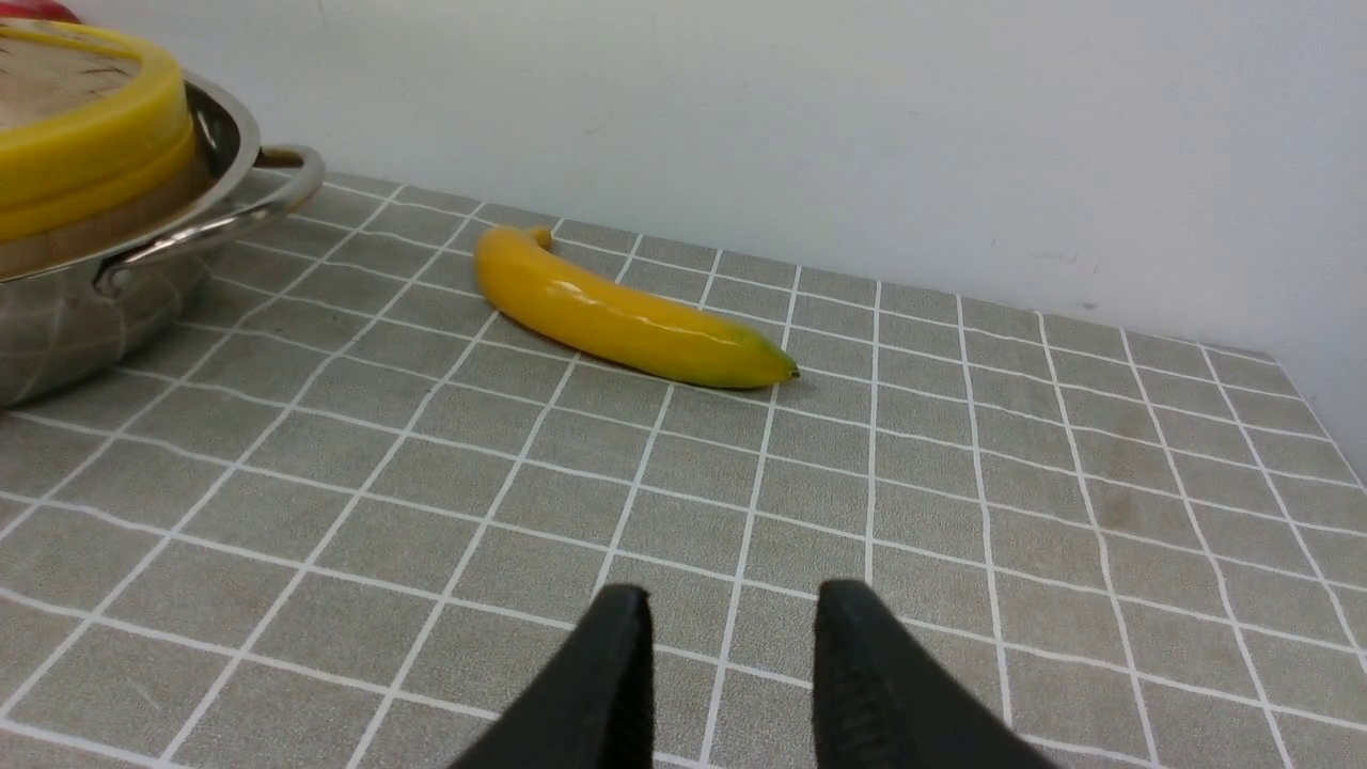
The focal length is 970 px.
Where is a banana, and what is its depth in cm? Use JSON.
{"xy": [630, 314], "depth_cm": 46.2}
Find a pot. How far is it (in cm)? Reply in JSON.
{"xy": [64, 311], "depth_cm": 35.7}
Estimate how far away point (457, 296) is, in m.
0.516
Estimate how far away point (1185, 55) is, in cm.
50.8
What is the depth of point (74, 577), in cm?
32.6
